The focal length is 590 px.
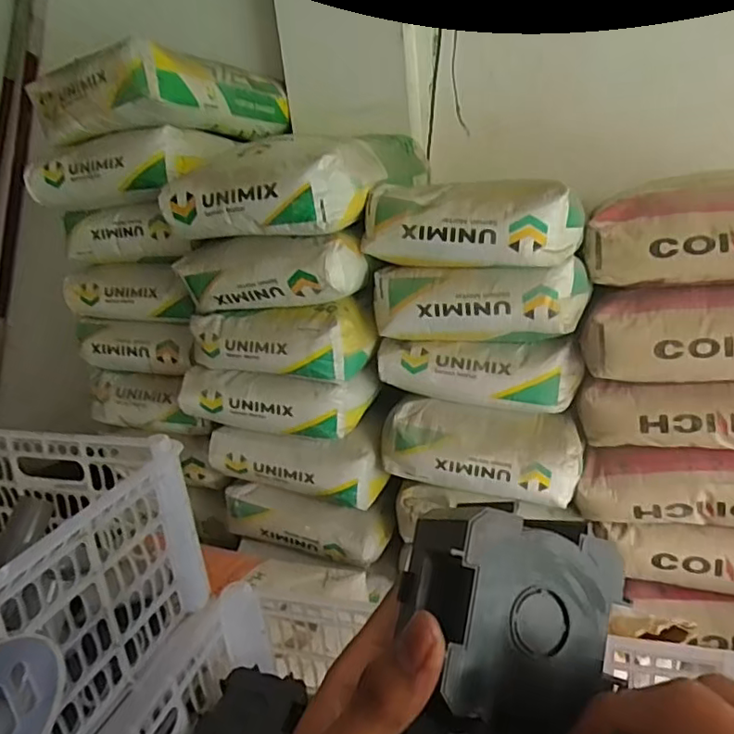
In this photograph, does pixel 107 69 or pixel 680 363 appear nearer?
pixel 680 363

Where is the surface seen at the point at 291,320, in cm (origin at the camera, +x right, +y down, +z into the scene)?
(-13.7, -8.5, 106.2)

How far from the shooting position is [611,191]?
145.8 centimetres

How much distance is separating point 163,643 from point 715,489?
833 mm

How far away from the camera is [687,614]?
3.326 feet

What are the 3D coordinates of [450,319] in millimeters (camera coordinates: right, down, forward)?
(140, -80, 980)

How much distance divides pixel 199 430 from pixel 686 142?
1.302 meters

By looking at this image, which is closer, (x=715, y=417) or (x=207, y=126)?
(x=715, y=417)

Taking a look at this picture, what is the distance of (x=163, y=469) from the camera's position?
0.438 metres

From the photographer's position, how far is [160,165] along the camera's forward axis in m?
1.155

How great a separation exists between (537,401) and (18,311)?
6.891 feet

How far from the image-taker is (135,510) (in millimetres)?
412

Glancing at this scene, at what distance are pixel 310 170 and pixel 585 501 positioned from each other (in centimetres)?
70.7

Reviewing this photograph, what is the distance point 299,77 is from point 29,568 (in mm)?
1409

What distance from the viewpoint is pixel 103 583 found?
0.388 meters

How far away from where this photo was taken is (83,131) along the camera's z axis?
119.5cm

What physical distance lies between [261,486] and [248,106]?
854 mm

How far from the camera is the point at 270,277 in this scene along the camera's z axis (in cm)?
102.1

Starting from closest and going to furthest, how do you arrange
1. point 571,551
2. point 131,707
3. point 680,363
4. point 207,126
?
1. point 571,551
2. point 131,707
3. point 680,363
4. point 207,126

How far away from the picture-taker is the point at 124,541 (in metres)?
0.403

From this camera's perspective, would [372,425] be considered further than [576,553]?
Yes

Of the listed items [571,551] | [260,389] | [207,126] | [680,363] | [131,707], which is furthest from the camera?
[207,126]

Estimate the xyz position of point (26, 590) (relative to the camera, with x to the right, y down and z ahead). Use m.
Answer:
(-0.193, 0.127, 0.332)
